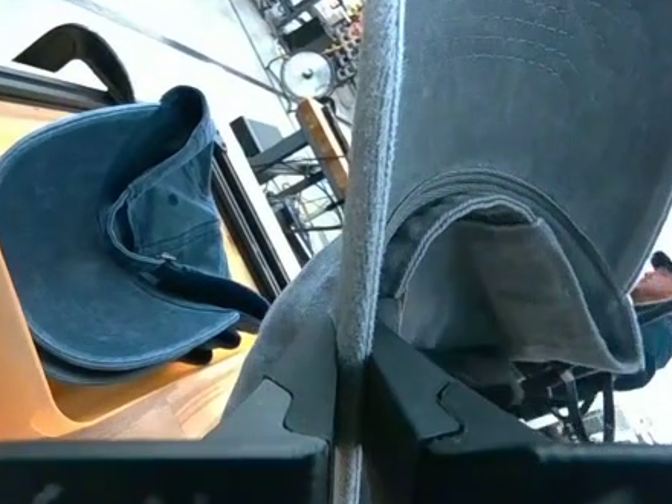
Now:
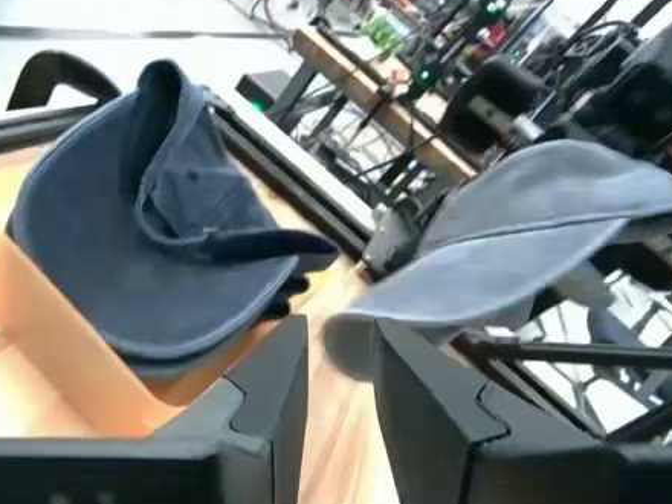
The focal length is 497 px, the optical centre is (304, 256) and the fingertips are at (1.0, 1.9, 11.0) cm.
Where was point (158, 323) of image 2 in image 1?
[83, 327]
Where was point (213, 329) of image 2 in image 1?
[134, 353]
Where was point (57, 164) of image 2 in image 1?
[56, 140]
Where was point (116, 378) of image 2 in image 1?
[25, 366]
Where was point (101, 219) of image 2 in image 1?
[73, 207]
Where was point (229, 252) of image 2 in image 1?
[177, 285]
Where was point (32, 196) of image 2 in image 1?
[18, 159]
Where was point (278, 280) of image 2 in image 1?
[215, 329]
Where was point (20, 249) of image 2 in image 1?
out of view
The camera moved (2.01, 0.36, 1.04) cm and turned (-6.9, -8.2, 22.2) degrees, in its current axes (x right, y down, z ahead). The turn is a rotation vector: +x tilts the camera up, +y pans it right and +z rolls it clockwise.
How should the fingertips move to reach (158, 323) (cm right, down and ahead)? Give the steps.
Match in image 1: (83, 327)
Lens distortion: small
Without the rotation = (83, 327) rotated by (6.9, 8.2, -22.2) degrees = (194, 326)
Disparity in x = 194 - 158 = 36 px
Pixels from centre = 194 - 304 = -110 px
Depth = (focal length · move right - pixels from centre · move ahead) / disparity = (497 · 2.01 - (-110) · 1.04) / 36 = (998.97 - (-114.4)) / 36 = 1113.37 / 36 = 30.9 cm
Right of the camera = (x - centre x) · depth / focal length = (158 - 304) · 30.9 / 497 = -9.1 cm
Down from the camera = (y - centre y) · depth / focal length = (323 - 256) · 30.9 / 497 = 4.2 cm
Offset = (right, down, depth) - fingertips = (-9.1, 4.2, 30.9) - (1.0, 1.9, 11.0) = (-10.1, 2.3, 19.9) cm
Between the fingers? no
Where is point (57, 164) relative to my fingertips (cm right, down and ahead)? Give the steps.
Match in image 1: (56, 140)
Lens distortion: small
Without the rotation = (56, 140) rotated by (6.9, 8.2, -22.2) degrees = (99, 172)
Disparity in x = 99 - 57 = 42 px
Pixels from centre = 99 - 304 = -205 px
Depth = (focal length · move right - pixels from centre · move ahead) / disparity = (497 · 2.01 - (-205) · 1.04) / 42 = (998.97 - (-213.2)) / 42 = 1212.17 / 42 = 28.9 cm
Right of the camera ≈ -14.6 cm
Down from the camera ≈ -5.4 cm
Offset = (right, down, depth) - fingertips = (-14.6, -5.4, 28.9) - (1.0, 1.9, 11.0) = (-15.6, -7.3, 17.9) cm
Between the fingers? no
